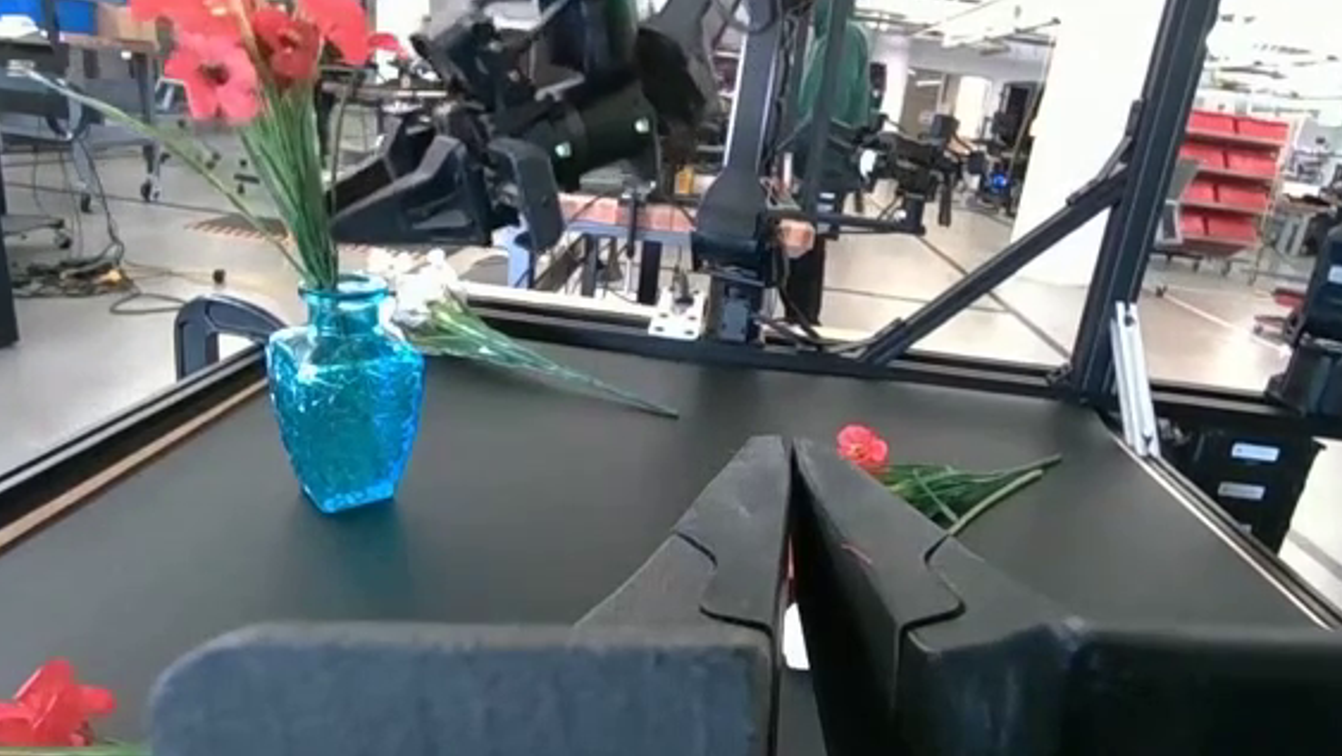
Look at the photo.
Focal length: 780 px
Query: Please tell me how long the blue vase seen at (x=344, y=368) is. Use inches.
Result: About 4.9 inches.
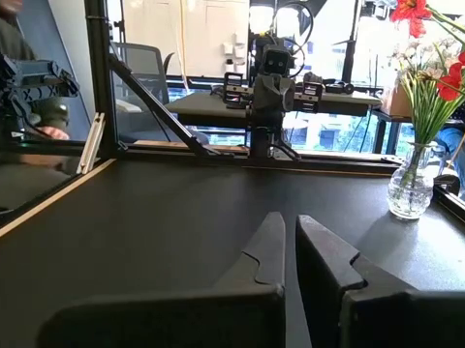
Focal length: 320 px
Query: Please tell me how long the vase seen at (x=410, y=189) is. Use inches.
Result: About 5.1 inches.
